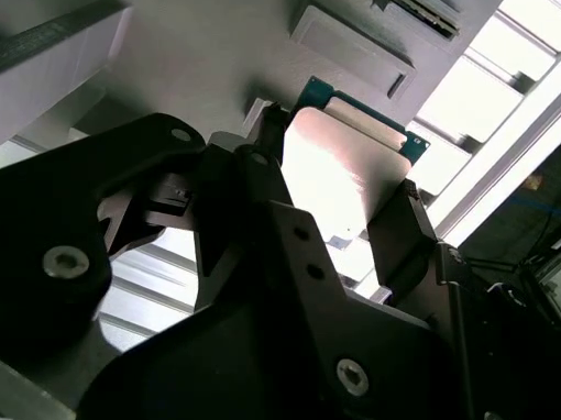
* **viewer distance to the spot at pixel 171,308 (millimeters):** 320
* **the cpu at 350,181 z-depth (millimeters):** 144
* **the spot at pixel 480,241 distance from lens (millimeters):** 1282
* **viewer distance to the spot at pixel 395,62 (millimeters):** 190
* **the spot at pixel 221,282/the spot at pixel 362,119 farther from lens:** spot at pixel 362,119
